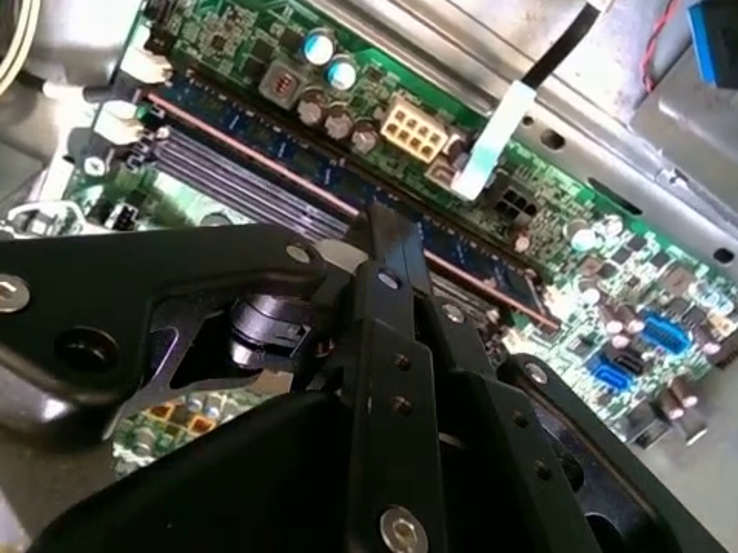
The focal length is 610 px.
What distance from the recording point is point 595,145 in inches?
8.08

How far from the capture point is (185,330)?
9.3cm

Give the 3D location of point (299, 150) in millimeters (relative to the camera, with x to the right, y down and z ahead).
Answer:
(-20, -36, 173)

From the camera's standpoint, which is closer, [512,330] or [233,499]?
[233,499]

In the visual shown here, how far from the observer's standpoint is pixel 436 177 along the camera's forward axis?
18.9cm

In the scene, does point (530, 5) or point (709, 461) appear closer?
point (530, 5)

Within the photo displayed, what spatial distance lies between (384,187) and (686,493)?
0.548ft

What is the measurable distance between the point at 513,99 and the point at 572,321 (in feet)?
0.315

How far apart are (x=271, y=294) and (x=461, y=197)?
106 mm

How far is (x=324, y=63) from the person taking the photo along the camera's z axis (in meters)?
0.176

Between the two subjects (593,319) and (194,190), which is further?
(593,319)

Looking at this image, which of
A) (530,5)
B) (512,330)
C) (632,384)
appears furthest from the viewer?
(632,384)

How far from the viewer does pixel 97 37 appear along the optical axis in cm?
18.3

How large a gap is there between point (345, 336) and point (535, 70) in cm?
11.6

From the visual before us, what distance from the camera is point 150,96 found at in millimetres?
156

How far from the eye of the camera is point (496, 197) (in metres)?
0.190

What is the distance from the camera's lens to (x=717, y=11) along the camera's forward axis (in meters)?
0.145

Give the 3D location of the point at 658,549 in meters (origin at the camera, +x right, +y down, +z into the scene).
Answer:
(0.041, 0.039, 0.088)

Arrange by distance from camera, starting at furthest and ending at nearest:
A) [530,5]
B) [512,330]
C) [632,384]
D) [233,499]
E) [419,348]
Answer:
[632,384]
[512,330]
[530,5]
[419,348]
[233,499]

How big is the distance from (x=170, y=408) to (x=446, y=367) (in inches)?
6.67

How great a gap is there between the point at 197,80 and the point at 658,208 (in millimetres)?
163

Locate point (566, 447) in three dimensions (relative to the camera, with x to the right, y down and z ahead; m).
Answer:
(0.034, 0.029, 0.106)

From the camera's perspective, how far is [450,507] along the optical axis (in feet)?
0.261
